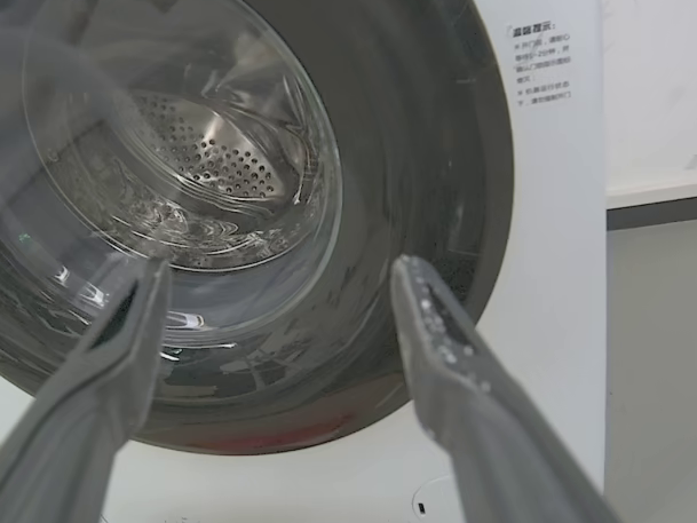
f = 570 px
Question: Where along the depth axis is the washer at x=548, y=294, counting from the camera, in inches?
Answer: about 16.6 inches

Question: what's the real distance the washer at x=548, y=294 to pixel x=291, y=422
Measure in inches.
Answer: about 8.5 inches

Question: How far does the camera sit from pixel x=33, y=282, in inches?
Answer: about 18.0 inches

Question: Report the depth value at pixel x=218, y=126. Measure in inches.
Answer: about 16.4 inches

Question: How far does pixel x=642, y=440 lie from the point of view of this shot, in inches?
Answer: about 27.8 inches

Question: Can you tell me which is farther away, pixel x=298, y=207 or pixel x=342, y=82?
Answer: pixel x=298, y=207

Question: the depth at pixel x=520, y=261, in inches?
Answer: about 16.0 inches

